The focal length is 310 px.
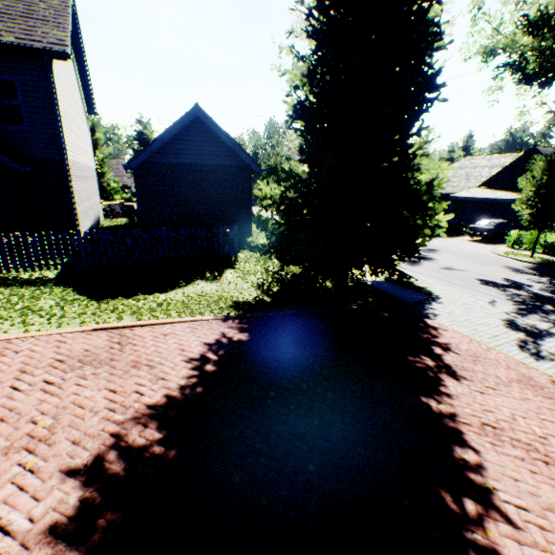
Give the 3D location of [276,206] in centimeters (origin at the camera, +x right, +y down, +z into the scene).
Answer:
(-5, -251, 1098)

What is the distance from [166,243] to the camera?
11.0 m

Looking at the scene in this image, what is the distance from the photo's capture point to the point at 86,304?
810 cm

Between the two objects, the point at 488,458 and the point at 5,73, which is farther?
the point at 5,73

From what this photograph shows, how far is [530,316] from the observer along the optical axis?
10900 mm

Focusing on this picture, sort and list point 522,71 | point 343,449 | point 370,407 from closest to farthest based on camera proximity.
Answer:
point 343,449 → point 370,407 → point 522,71

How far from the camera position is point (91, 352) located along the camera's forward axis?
5.88 meters

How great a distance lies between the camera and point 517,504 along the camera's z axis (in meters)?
3.87

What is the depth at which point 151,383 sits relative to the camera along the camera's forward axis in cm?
518

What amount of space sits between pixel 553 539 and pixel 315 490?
2.68 m

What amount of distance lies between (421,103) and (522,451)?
840cm

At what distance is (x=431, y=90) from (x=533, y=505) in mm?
9282

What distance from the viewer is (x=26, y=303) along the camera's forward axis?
7.73 meters

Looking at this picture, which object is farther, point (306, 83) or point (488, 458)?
point (306, 83)

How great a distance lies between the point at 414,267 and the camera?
17008 mm

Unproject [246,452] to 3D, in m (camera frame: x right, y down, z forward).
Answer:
(-0.42, 2.34, 4.03)

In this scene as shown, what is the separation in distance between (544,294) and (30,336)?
17.8m

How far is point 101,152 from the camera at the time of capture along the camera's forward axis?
33981 millimetres

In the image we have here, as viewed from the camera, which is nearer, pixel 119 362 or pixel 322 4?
pixel 119 362

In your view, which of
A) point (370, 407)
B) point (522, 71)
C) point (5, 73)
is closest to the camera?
point (370, 407)

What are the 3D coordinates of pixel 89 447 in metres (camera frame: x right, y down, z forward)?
(-2.42, 2.19, 3.80)

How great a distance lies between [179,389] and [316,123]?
8.95 metres

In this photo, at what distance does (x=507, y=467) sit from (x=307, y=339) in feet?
14.0
